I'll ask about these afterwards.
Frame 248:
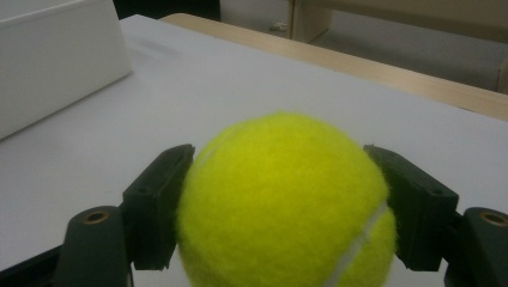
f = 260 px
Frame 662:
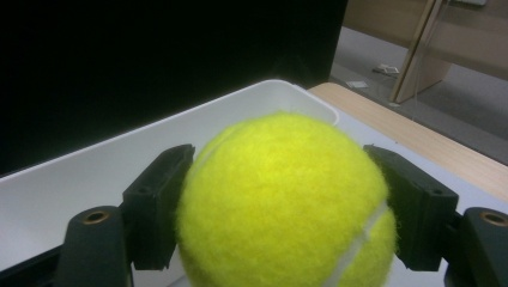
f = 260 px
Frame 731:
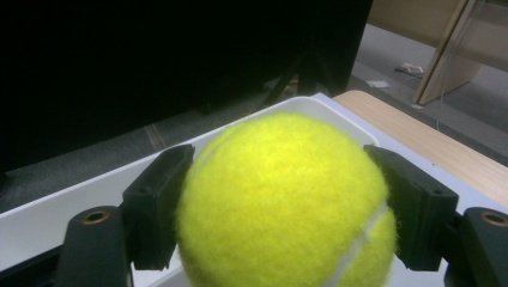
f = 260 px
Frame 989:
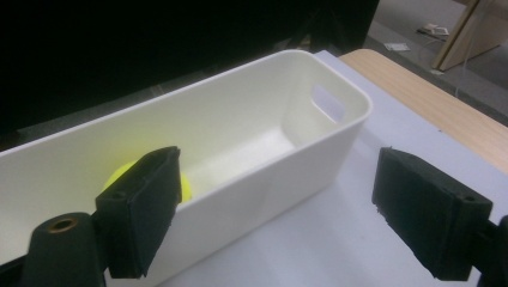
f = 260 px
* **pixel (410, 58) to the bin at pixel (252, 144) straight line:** 64.3 inches
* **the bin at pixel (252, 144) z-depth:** 10.8 inches
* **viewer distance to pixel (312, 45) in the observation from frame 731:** 51.2 inches
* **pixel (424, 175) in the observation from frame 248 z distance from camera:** 3.0 inches
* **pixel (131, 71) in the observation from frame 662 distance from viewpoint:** 38.4 inches
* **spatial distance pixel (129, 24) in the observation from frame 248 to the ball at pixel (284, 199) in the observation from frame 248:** 19.6 inches
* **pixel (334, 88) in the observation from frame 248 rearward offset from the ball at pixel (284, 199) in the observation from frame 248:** 9.4 inches
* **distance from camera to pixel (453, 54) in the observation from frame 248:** 72.5 inches
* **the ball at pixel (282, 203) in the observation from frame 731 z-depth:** 2.4 inches
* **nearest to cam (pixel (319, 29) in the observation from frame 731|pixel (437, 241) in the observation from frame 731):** Pixel (437, 241) in the observation from frame 731
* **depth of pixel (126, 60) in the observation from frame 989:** 40.0 inches
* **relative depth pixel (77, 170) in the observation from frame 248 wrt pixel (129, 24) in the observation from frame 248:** -9.0 inches
